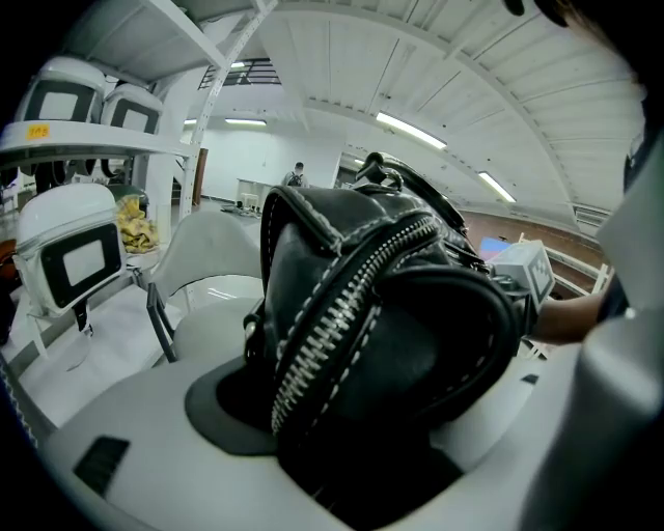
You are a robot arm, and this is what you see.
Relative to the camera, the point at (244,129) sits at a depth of 305.8 cm.
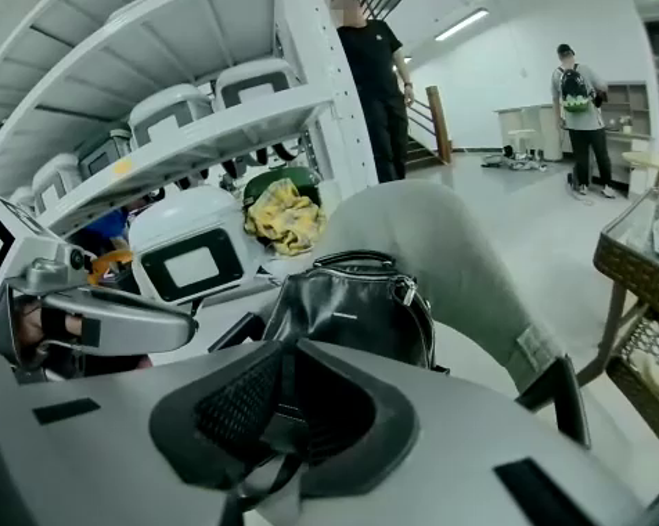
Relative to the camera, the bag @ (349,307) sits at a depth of 35.3 cm.
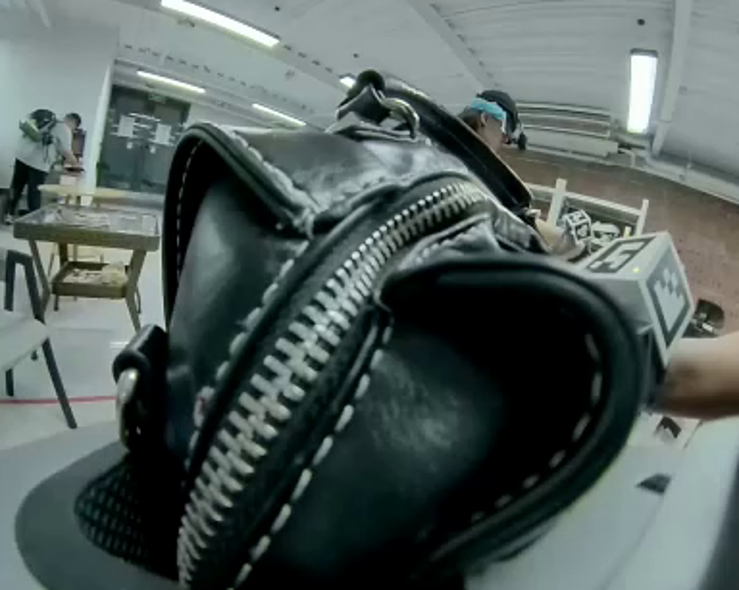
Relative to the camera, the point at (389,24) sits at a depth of 225.4 cm.
